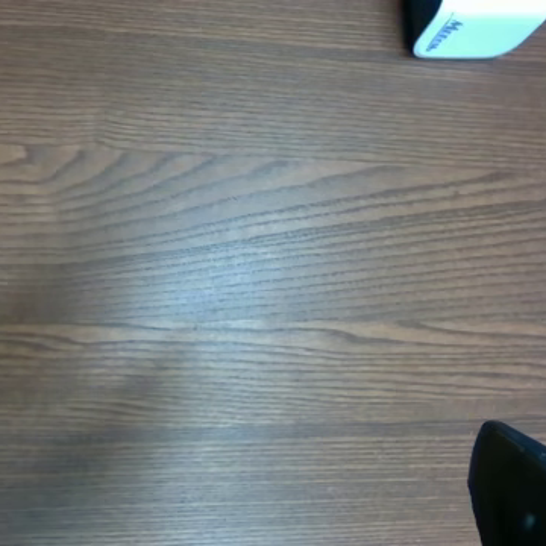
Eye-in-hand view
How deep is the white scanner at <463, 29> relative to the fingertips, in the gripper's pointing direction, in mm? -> 327 mm
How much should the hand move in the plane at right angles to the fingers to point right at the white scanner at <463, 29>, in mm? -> 188 mm right, 76 mm up
